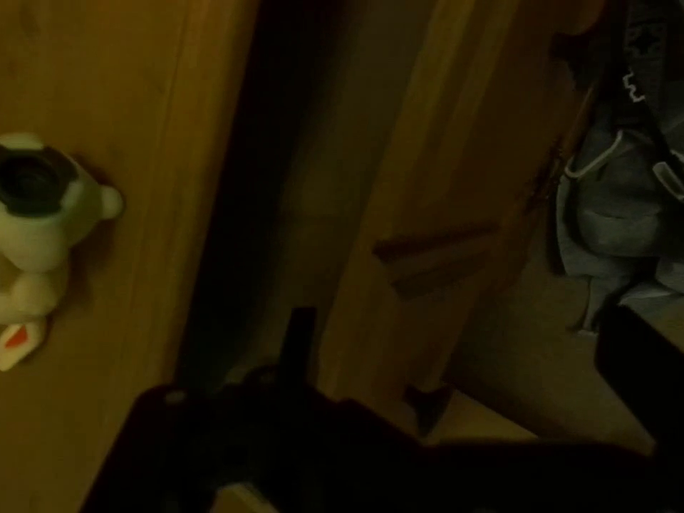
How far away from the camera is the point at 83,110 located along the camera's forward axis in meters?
0.230

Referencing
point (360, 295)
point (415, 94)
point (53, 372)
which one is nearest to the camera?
point (415, 94)

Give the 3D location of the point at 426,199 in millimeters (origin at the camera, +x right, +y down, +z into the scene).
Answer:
(32, -21, 194)

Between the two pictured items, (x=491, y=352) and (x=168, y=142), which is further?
(x=491, y=352)

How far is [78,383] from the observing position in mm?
266

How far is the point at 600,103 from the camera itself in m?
0.738

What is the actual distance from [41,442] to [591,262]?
728 millimetres

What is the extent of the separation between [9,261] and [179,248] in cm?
5.9

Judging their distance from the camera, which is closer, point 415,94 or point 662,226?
point 415,94

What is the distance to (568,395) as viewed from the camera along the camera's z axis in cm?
85.7

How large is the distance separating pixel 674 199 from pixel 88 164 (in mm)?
661

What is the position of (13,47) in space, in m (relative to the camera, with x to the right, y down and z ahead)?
(-0.157, -0.100, 0.258)

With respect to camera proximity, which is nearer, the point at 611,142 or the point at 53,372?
the point at 53,372

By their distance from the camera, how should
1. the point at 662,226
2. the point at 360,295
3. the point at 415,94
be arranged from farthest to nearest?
the point at 662,226
the point at 360,295
the point at 415,94

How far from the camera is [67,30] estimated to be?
0.756 ft

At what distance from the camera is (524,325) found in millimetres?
887

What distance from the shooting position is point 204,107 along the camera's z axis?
0.651 feet

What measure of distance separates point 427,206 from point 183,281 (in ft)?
0.358

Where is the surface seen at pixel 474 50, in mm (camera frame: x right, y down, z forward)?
(44, -68, 172)

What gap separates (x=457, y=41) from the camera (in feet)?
0.539

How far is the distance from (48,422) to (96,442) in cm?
4.5

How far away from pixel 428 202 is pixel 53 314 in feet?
0.645

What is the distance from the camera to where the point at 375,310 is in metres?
0.205
